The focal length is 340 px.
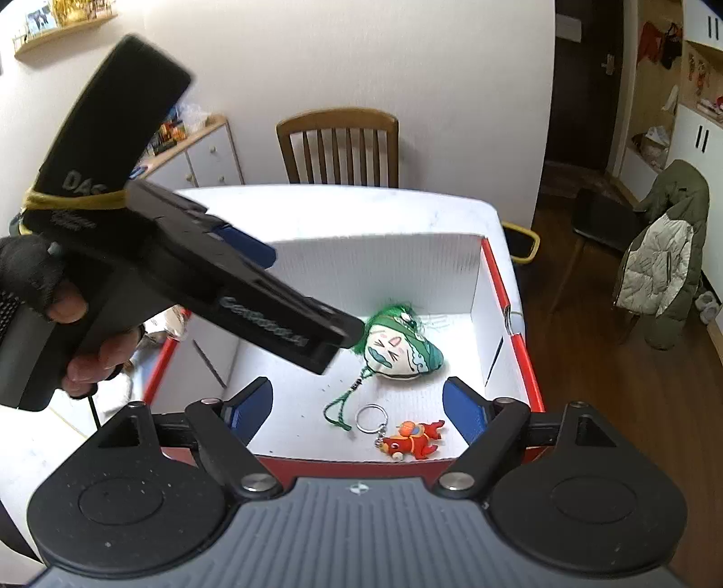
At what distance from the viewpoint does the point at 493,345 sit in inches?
11.07

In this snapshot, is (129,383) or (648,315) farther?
(648,315)

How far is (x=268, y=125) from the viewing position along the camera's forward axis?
48.56 inches

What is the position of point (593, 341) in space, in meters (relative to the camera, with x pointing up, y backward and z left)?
(-0.168, -1.184, -1.006)

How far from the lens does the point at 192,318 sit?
28.0cm

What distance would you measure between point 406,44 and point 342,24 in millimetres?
239

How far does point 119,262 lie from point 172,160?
1.145 meters

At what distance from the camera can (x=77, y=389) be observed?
13.0 centimetres

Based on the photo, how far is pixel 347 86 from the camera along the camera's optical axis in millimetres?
1062

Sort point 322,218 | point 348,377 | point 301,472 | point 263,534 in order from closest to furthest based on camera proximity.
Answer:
point 263,534
point 301,472
point 348,377
point 322,218

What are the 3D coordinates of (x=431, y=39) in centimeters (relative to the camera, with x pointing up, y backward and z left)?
(88.9, -87.3, -24.8)

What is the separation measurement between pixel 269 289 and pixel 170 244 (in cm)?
4.1

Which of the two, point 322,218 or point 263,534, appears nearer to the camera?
point 263,534

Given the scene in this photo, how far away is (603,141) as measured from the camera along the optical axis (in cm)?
208.1

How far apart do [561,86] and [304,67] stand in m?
2.153

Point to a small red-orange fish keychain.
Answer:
(414,443)

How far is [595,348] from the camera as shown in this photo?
3.790 feet

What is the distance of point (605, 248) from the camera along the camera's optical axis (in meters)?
0.999
